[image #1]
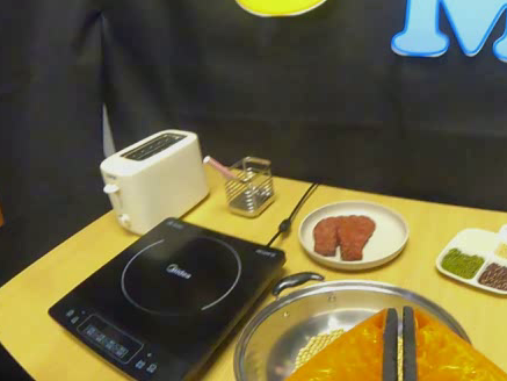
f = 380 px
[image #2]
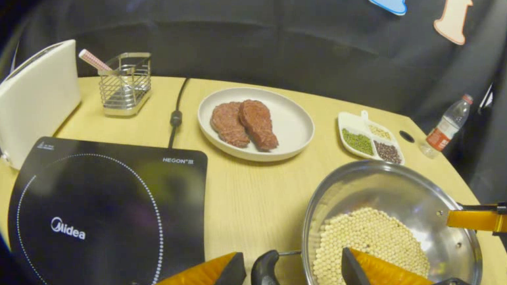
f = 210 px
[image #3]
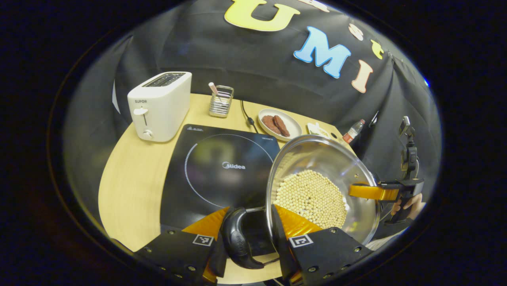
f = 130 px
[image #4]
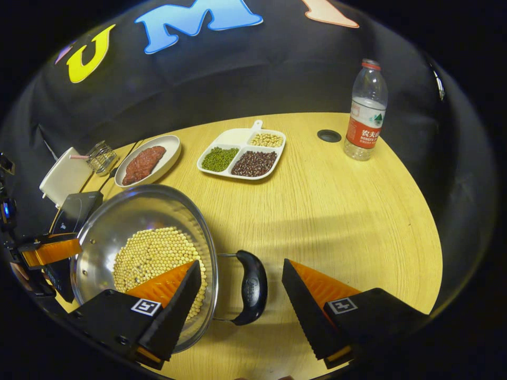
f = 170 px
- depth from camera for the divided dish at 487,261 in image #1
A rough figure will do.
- About 54 cm.
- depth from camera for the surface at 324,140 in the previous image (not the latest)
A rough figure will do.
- About 23 cm.
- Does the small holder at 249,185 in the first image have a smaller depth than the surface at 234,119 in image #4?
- Nope.
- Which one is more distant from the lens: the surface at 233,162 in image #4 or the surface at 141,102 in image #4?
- The surface at 141,102 in image #4.
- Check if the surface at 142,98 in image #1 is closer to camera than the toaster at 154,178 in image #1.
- Nope.
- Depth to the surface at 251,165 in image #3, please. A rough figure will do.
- About 31 cm.
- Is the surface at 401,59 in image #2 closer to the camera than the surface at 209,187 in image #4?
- Nope.
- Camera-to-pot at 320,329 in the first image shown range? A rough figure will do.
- About 48 cm.
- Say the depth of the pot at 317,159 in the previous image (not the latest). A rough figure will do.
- About 25 cm.
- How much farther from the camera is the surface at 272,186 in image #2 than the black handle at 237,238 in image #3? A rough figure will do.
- 22 cm.
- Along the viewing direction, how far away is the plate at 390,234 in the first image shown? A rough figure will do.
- About 68 cm.
